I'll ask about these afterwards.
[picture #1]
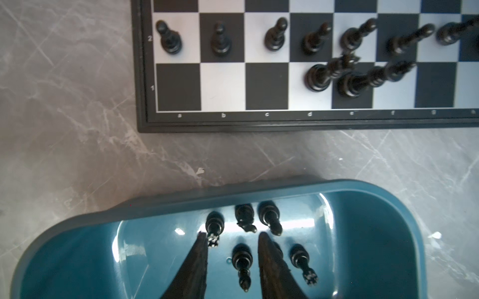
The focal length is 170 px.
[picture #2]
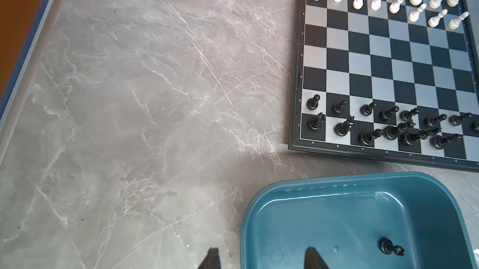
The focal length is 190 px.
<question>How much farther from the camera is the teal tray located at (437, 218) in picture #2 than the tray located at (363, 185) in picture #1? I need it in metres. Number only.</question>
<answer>0.14</answer>
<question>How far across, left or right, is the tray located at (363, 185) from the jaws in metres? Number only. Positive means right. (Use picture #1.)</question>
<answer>0.08</answer>
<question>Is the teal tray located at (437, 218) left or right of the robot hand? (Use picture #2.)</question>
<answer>right</answer>
